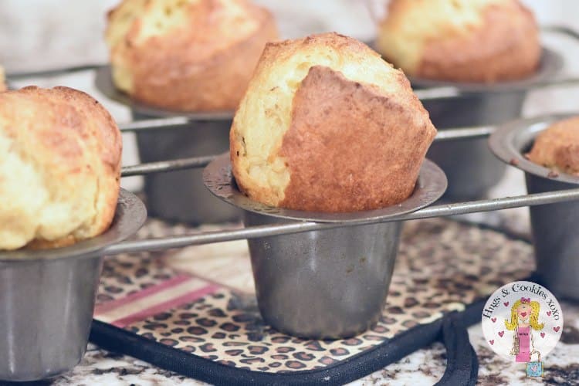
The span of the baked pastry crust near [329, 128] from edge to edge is 8.0 centimetres.
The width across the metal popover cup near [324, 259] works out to 6.0 centimetres.
